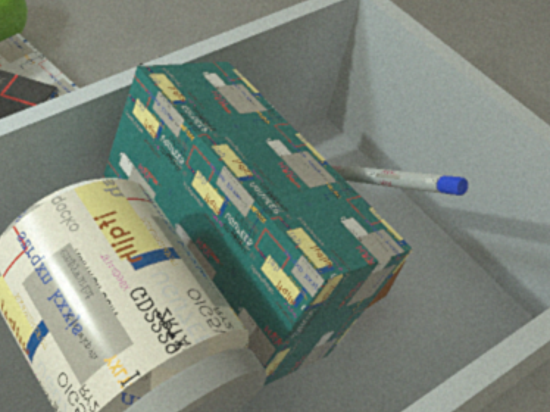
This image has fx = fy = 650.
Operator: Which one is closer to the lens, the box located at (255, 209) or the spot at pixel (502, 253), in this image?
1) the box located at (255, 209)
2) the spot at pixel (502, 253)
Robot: 1
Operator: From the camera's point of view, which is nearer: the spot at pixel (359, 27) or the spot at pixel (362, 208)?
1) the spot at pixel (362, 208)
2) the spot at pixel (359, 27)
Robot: 1
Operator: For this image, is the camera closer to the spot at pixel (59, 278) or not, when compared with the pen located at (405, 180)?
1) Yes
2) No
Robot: 1
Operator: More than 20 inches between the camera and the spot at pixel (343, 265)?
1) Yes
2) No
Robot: 2
